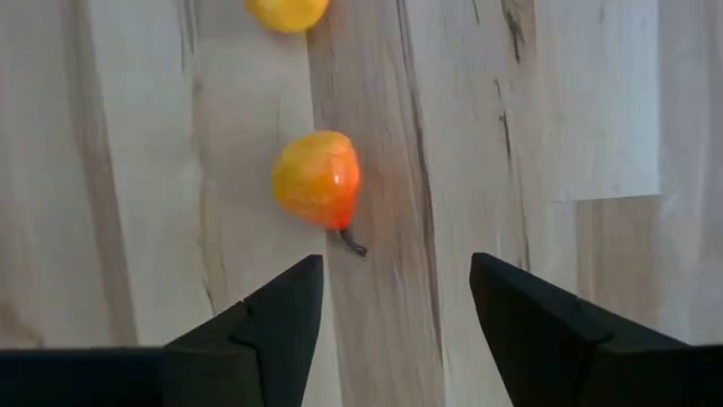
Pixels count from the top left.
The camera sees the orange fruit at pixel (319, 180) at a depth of 11.9 centimetres.
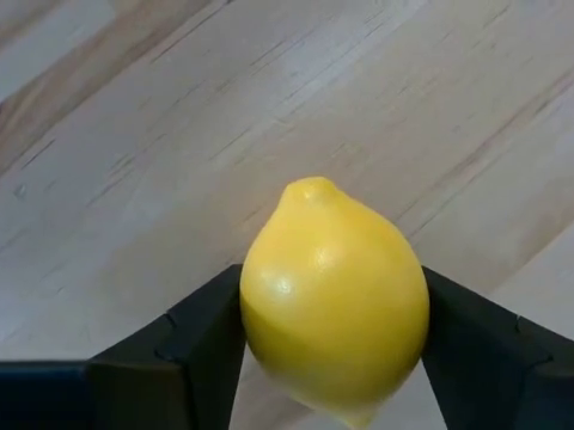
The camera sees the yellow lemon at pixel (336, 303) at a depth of 7.5 centimetres.
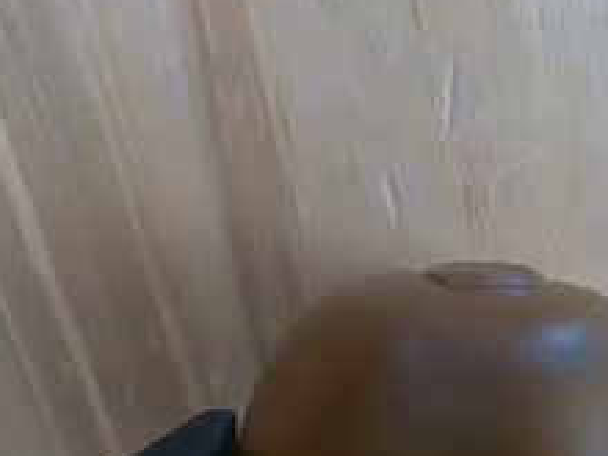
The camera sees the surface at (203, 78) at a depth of 11.8 centimetres.
